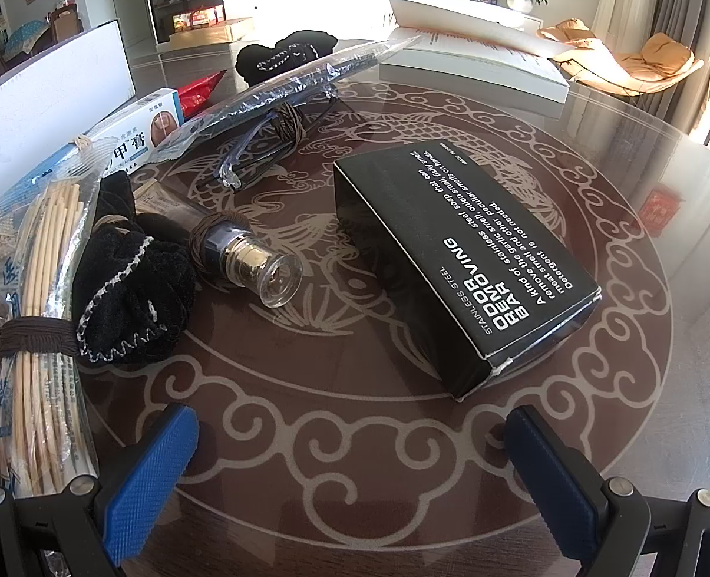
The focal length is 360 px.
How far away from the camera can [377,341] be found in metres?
0.13

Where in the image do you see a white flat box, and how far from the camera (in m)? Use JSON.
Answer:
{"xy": [473, 58], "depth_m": 0.303}

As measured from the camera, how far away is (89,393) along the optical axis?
11.4 cm

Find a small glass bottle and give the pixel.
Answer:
(249, 259)

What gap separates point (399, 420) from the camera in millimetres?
114

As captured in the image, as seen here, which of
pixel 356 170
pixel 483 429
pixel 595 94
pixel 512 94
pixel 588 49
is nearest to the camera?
pixel 483 429

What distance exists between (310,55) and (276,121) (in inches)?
4.85

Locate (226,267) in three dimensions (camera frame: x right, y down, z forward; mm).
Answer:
(-49, -8, 132)

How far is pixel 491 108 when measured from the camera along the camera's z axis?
0.890 ft

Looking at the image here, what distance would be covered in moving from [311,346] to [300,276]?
0.109 ft

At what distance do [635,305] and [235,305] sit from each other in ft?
0.62

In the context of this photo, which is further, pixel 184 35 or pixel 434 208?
pixel 184 35

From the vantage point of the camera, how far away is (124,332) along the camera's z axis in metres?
0.09

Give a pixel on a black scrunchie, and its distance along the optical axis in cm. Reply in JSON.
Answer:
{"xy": [131, 294], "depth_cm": 9.3}

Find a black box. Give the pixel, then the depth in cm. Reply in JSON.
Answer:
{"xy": [467, 264], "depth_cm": 10.8}

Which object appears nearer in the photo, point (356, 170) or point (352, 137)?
point (356, 170)

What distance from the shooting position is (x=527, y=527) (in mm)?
88

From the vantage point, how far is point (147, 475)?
72mm

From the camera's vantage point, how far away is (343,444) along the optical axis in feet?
0.36

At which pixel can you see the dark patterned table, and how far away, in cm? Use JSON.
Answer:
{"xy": [402, 459], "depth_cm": 10.5}

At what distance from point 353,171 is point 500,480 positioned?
12.4cm

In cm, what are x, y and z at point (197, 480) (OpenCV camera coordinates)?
(-5.2, 6.2, 9.8)
